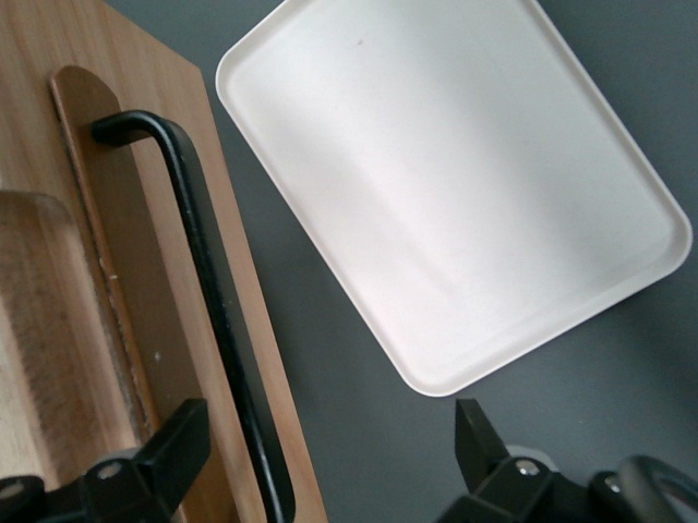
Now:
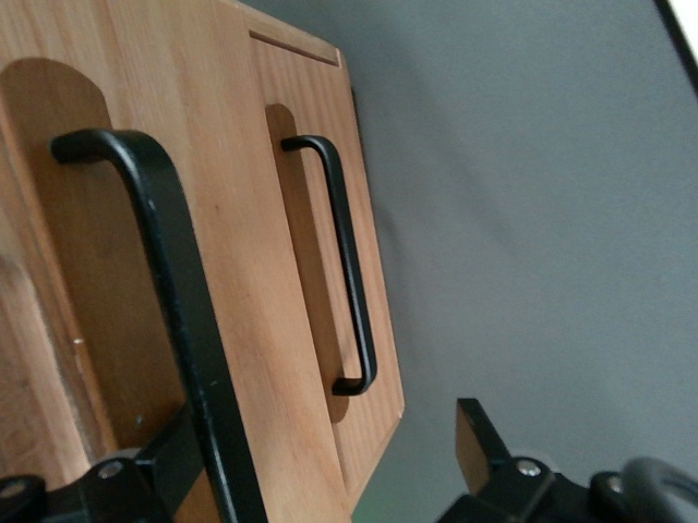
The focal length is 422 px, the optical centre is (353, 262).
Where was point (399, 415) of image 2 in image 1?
hidden
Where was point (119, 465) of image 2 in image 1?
on the gripper
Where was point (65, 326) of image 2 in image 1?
moved
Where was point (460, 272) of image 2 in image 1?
hidden
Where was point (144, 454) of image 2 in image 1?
on the gripper
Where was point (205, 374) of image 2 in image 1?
on the gripper
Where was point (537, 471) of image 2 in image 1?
on the gripper
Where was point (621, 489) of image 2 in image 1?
on the gripper
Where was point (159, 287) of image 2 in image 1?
on the gripper
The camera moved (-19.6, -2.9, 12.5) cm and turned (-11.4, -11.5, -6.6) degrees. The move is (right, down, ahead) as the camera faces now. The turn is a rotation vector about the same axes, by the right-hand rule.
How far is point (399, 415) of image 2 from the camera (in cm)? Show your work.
Same point in image 1: hidden, so can't triangulate
Depth ≈ 40.6 cm
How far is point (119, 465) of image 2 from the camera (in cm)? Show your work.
Same point in image 1: it moves with the camera, so can't triangulate
Depth ≈ 9.7 cm
